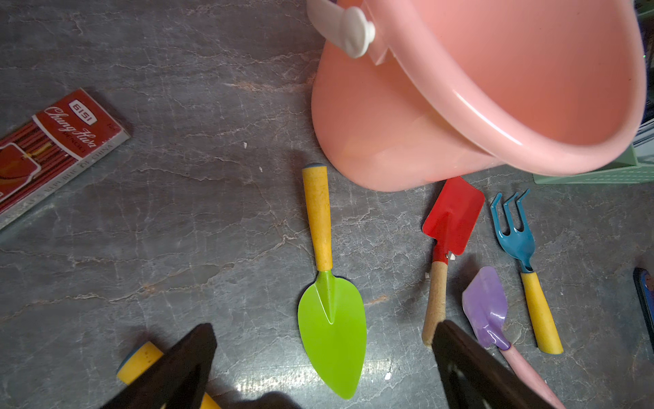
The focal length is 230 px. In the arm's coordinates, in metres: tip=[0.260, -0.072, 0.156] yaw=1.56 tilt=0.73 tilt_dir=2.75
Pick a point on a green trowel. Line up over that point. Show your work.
Green trowel: pixel (330, 310)
Spot straight below the gripper: (278, 286)
Error right in the image ≈ 0.054 m
Error up in the image ≈ -0.024 m
Image right, in the arm's axes = (cos(yaw), sin(yaw)) = (cos(1.56), sin(1.56)) = (0.011, 1.000)
Image up, in the arm's axes = (-sin(yaw), cos(yaw)) = (-1.000, 0.011)
Move = error right · image right + error up · image up = 0.054 · (0.011, 1.000) + (-0.024) · (-1.000, 0.011) = (0.025, 0.054) m
Target = tip + move = (0.260, -0.072) + (0.025, 0.054) = (0.285, -0.018) m
Length of the move = √(0.025² + 0.054²) = 0.060 m
Lined up already (within 0.02 m)? 0.060 ≥ 0.02, so no
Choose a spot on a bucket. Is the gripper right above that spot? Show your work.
Bucket: pixel (532, 78)
Spot straight below the gripper: (278, 286)
Error right in the image ≈ 0.175 m
Error up in the image ≈ 0.156 m
Image right, in the arm's axes = (cos(yaw), sin(yaw)) = (cos(1.56), sin(1.56)) = (0.011, 1.000)
Image up, in the arm's axes = (-sin(yaw), cos(yaw)) = (-1.000, 0.011)
Move = error right · image right + error up · image up = 0.175 · (0.011, 1.000) + 0.156 · (-1.000, 0.011) = (-0.154, 0.177) m
Target = tip + move = (0.260, -0.072) + (-0.154, 0.177) = (0.106, 0.105) m
Length of the move = √((-0.154)² + 0.177²) = 0.235 m
Lined up (within 0.02 m)? 0.235 ≥ 0.02, so no
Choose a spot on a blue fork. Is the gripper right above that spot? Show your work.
Blue fork: pixel (518, 243)
Spot straight below the gripper: (278, 286)
Error right in the image ≈ 0.353 m
Error up in the image ≈ 0.041 m
Image right, in the arm's axes = (cos(yaw), sin(yaw)) = (cos(1.56), sin(1.56)) = (0.011, 1.000)
Image up, in the arm's axes = (-sin(yaw), cos(yaw)) = (-1.000, 0.011)
Move = error right · image right + error up · image up = 0.353 · (0.011, 1.000) + 0.041 · (-1.000, 0.011) = (-0.037, 0.353) m
Target = tip + move = (0.260, -0.072) + (-0.037, 0.353) = (0.223, 0.281) m
Length of the move = √((-0.037)² + 0.353²) = 0.355 m
Lined up (within 0.02 m)? 0.355 ≥ 0.02, so no
